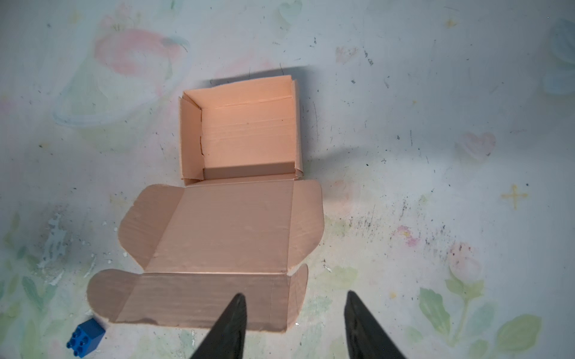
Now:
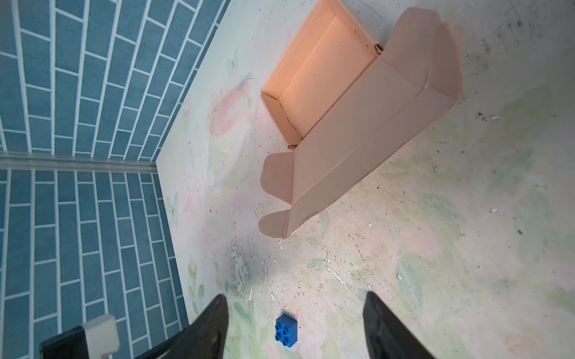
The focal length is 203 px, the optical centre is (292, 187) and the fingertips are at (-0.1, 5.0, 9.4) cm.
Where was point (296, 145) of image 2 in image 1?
[193, 181]
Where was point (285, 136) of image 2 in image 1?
[184, 164]
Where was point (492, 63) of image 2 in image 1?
[346, 236]
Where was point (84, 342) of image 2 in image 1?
out of view
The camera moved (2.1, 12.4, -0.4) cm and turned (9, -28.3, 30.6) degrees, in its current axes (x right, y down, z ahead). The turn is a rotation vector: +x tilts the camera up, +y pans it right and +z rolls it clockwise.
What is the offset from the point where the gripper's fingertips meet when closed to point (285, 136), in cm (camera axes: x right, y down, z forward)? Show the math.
In image 1: (184, 164)
Lens distortion: small
With the camera's turn undone = (184, 164) rotated by (-9, 28.3, -30.6) degrees = (299, 223)
Shift in y = 223 - 136 = 87 px
Pixels from centre = 223 - 187 = 36 px
Depth = (focal length × move down - pixels from centre × move ahead) / shift = (203 × 12.4 - 36 × (-0.4)) / 87 = (2517.2 - (-14.4)) / 87 = 2531.6 / 87 = 29.1 cm
Right of the camera ≈ -0.9 cm
Down from the camera ≈ -6.9 cm
Offset = (right, down, depth) - fingertips = (-0.9, -6.9, 29.1) - (-0.1, 5.0, 9.4) = (-0.8, -11.9, 19.7) cm
Between the fingers? no
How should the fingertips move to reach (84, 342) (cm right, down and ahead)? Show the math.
In image 1: out of view, so can't triangulate
Estimated depth ≈ 17.2 cm
Right of the camera ≈ -17.8 cm
Down from the camera ≈ 12.3 cm
Offset = (right, down, depth) - fingertips = (-17.8, 12.3, 17.2) - (-0.1, 5.0, 9.4) = (-17.7, 7.3, 7.8) cm
Between the fingers? no
